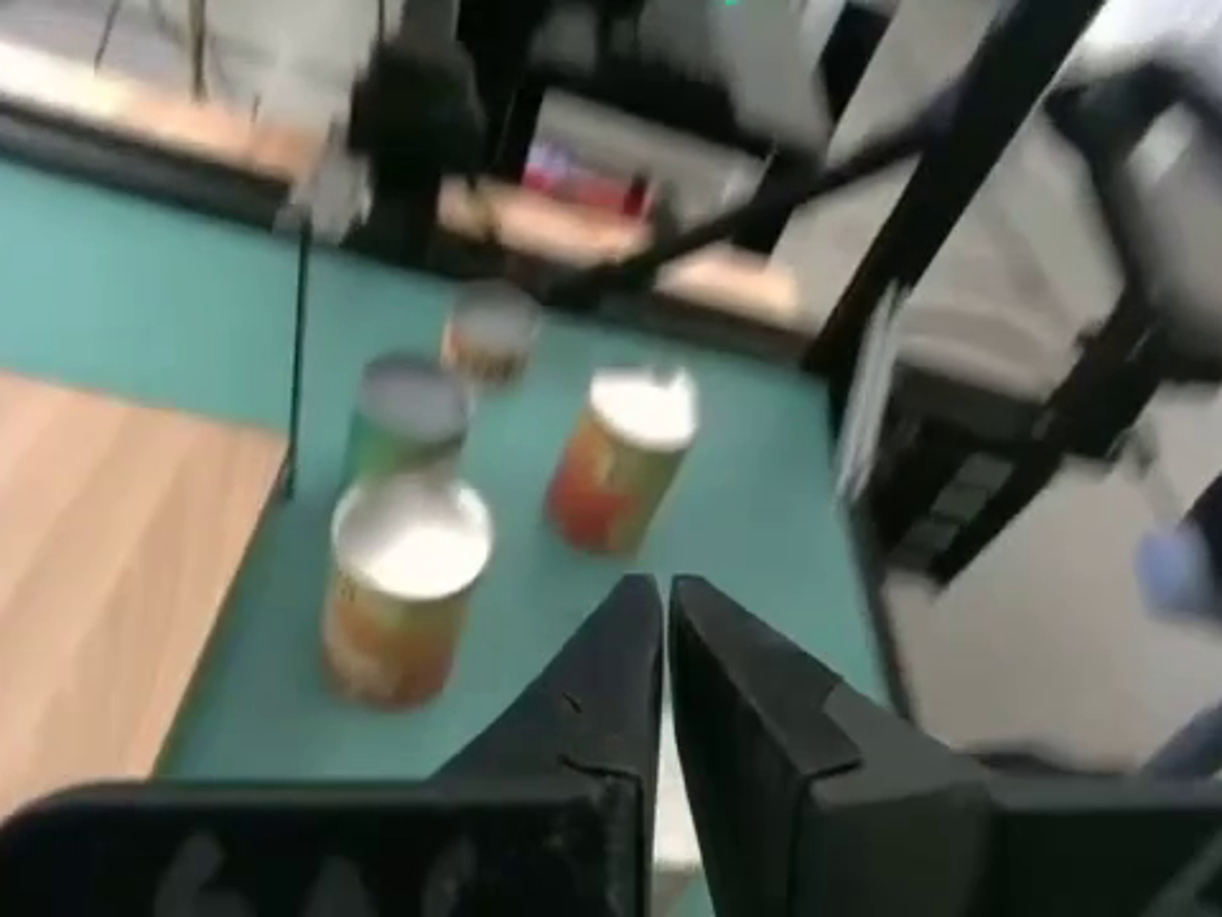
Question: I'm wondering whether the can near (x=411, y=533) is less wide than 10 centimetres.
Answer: yes

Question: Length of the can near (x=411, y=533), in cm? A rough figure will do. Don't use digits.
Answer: eleven centimetres

